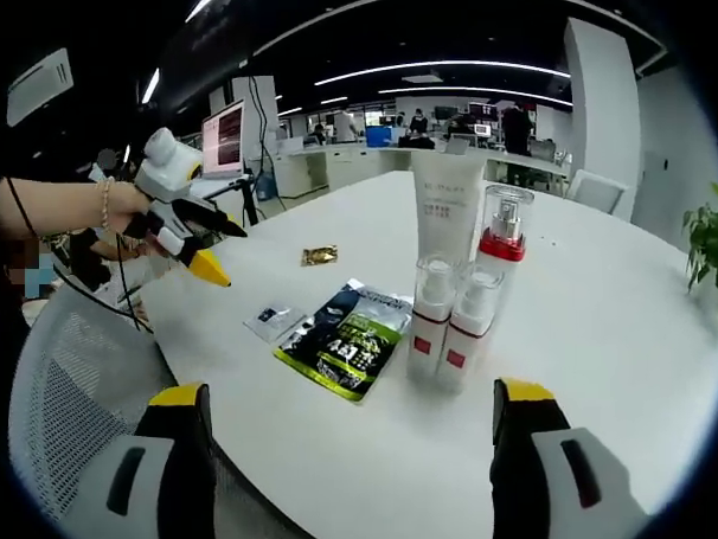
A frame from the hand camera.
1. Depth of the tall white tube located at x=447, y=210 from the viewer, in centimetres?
18.9 cm
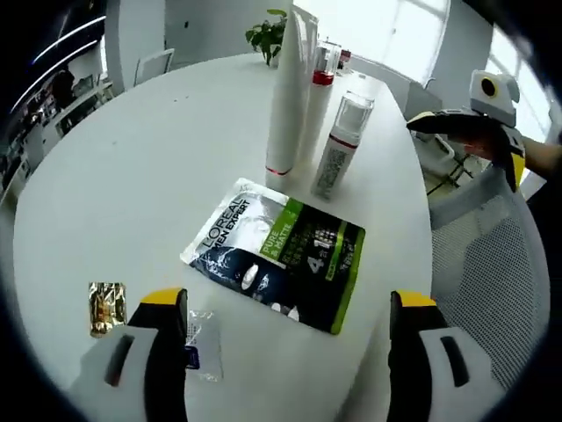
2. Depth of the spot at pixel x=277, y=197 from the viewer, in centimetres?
20.8 cm
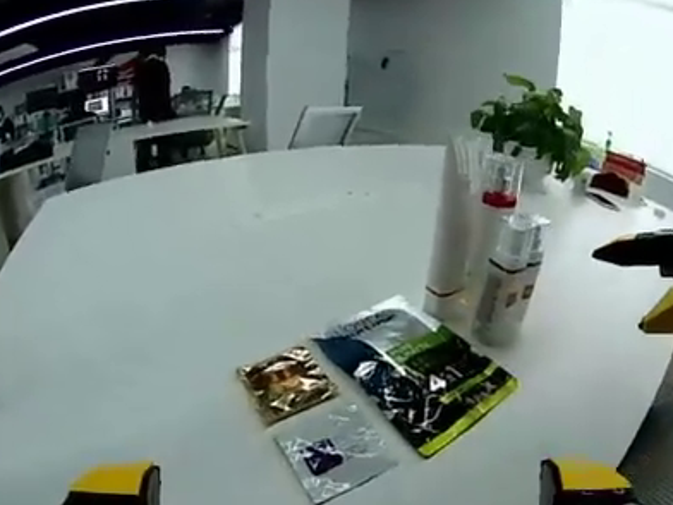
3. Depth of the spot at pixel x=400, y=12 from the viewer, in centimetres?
290.8 cm
